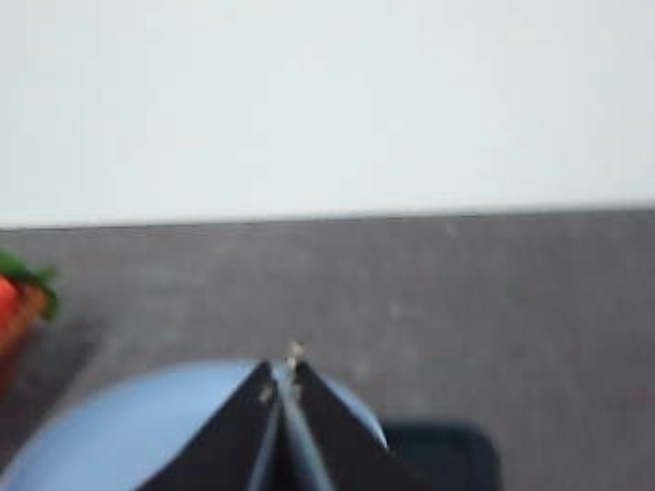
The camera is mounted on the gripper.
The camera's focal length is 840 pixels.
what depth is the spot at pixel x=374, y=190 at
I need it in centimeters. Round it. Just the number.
78
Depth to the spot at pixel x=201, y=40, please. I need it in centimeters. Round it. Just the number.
74
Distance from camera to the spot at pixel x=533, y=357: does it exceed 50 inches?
No.
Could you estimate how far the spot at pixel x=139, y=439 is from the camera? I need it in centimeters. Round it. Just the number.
48
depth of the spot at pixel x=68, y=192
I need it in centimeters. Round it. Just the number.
82
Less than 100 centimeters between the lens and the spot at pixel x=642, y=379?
Yes.
